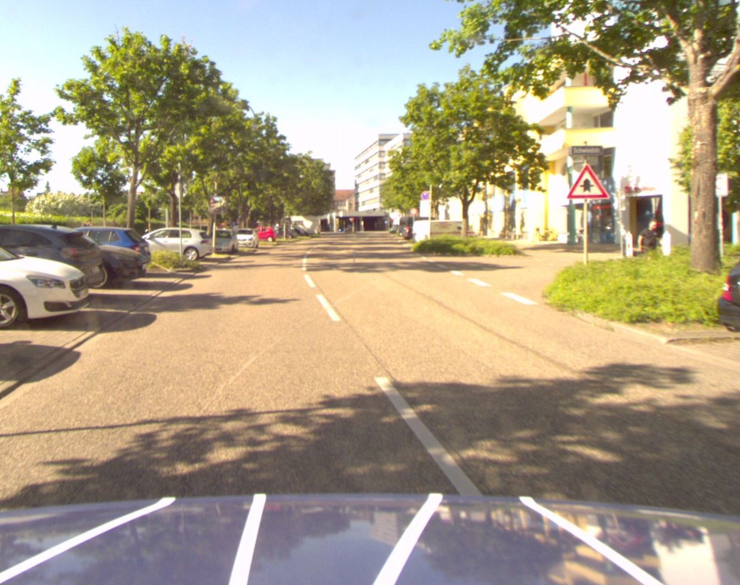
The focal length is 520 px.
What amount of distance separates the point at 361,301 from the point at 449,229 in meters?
23.7

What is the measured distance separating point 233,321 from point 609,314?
5.94 meters

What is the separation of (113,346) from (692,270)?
9855 millimetres

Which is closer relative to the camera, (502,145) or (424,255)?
(424,255)

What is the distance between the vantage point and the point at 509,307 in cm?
1104

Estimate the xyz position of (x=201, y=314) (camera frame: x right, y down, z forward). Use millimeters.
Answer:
(-3252, 433, 9516)

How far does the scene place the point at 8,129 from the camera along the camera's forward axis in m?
16.1

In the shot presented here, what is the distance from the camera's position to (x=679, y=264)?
1120cm

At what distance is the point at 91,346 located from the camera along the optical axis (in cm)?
697

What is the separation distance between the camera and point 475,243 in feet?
94.1

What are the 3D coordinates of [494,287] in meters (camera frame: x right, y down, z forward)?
(2.93, -0.17, 14.03)

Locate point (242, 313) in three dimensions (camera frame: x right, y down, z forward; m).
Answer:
(-2.48, 0.40, 9.67)

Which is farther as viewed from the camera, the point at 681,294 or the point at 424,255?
the point at 424,255

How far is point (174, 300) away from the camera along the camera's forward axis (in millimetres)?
11300

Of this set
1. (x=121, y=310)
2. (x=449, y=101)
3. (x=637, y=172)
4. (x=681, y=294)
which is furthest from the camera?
(x=637, y=172)

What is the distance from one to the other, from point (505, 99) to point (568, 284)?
2487cm

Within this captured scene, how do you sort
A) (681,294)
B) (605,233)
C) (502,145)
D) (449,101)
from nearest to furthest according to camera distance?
(681,294)
(449,101)
(502,145)
(605,233)

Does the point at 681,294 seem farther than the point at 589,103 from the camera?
No

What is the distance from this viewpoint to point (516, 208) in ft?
162

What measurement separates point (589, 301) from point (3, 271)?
959 centimetres

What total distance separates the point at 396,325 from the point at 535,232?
37.8 meters

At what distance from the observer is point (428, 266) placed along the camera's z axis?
66.0 feet

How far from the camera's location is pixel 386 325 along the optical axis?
8.59 metres
